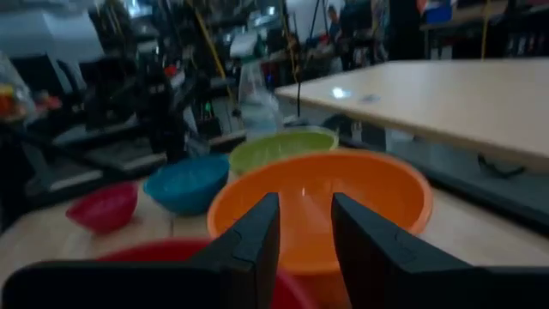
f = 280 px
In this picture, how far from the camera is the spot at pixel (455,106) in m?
around 0.646 metres
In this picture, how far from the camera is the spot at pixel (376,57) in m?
around 3.840 metres
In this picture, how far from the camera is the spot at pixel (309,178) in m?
around 0.385 metres
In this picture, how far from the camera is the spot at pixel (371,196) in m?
around 0.330 metres
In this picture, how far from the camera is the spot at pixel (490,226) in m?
around 0.327 metres
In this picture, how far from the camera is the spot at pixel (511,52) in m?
around 2.556 metres
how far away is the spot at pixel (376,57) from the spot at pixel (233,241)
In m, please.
around 4.255 metres
